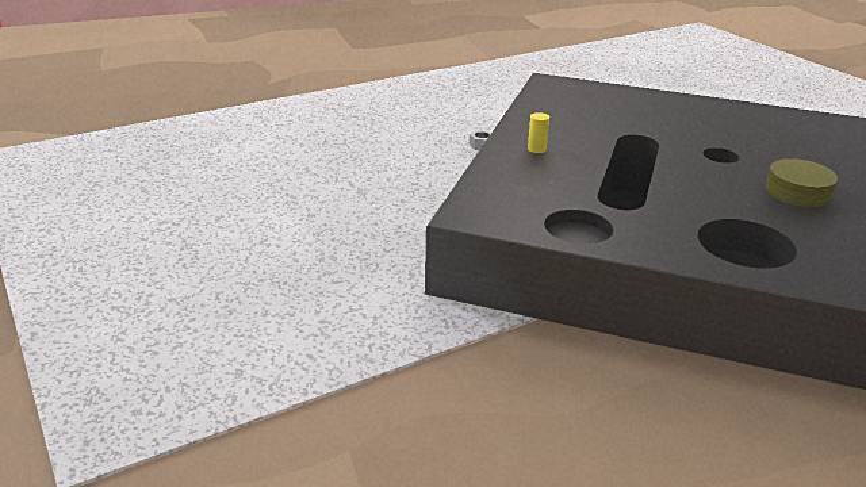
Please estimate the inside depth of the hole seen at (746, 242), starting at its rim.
1.5 centimeters

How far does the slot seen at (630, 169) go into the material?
3.1 centimeters

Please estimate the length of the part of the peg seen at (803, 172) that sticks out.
0.9 centimeters

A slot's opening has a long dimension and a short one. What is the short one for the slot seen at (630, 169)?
2.0 centimeters

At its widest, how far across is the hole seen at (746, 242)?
3.7 centimeters

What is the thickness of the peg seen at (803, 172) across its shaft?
2.7 centimeters

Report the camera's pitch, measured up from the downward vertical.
58°

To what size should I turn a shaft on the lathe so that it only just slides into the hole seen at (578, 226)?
2.7 centimeters

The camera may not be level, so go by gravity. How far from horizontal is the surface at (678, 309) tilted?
90°

